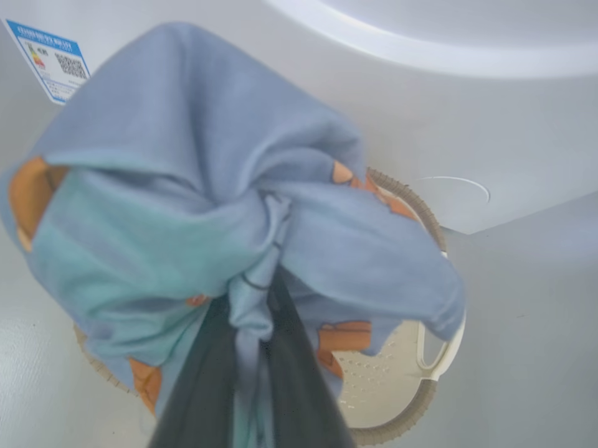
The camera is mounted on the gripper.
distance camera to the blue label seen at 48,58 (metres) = 0.255
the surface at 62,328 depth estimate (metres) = 0.290
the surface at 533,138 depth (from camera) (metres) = 0.281
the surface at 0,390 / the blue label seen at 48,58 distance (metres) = 0.330
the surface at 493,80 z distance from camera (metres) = 0.230
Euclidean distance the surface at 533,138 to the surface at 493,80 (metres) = 0.086
